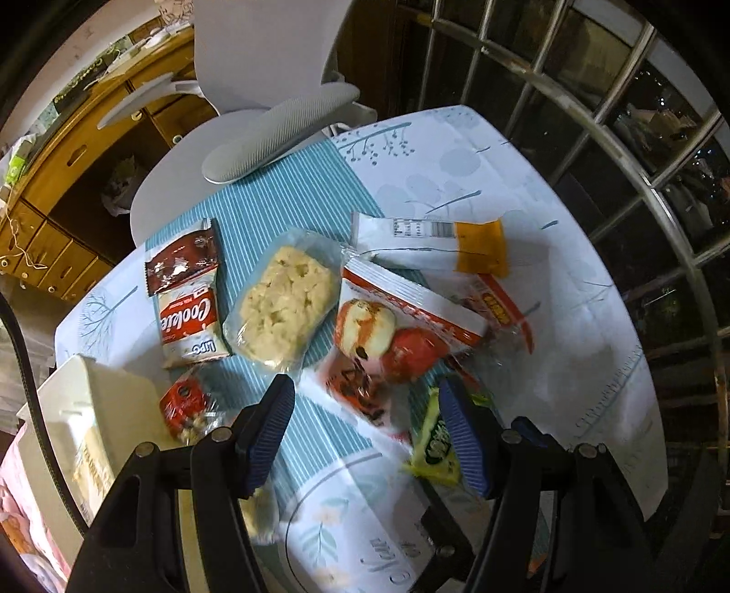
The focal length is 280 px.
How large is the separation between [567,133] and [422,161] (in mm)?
268

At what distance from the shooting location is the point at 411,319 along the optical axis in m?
0.151

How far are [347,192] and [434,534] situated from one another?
0.865 ft

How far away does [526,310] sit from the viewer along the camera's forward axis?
210mm

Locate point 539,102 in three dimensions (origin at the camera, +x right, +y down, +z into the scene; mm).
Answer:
(269, -315, 276)

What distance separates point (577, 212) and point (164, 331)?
0.569 m

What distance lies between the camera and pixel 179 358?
18.8 centimetres

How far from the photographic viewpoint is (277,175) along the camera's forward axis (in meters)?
0.248

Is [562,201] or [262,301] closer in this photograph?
[262,301]

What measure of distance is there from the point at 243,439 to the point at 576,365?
0.852ft

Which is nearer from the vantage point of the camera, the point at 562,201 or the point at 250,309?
the point at 250,309

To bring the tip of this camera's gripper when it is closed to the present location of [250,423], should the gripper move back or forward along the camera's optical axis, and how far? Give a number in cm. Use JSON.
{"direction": "back", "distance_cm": 4.8}

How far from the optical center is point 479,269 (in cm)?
21.2

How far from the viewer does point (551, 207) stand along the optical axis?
0.241 meters

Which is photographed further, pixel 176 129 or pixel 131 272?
pixel 176 129

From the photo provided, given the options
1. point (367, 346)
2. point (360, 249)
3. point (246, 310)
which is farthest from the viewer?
point (360, 249)

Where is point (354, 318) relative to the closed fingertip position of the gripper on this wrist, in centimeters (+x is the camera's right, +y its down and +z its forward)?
(-0.5, -3.0, 2.4)

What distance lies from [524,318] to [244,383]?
9.13 inches

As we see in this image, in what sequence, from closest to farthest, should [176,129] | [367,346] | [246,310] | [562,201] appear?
[367,346], [246,310], [562,201], [176,129]

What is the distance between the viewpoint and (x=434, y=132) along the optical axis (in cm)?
26.6

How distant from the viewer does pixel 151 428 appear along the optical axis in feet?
0.510

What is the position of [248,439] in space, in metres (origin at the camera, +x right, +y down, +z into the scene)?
(-0.035, 0.041, 0.075)

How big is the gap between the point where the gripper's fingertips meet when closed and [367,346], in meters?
0.020

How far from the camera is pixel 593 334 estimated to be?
204 millimetres

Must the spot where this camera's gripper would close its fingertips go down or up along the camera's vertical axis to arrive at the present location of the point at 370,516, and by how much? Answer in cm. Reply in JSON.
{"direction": "down", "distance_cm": 12.1}

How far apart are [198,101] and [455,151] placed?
771 millimetres

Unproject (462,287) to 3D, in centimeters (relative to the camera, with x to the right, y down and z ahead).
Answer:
(7.9, -1.7, 21.4)
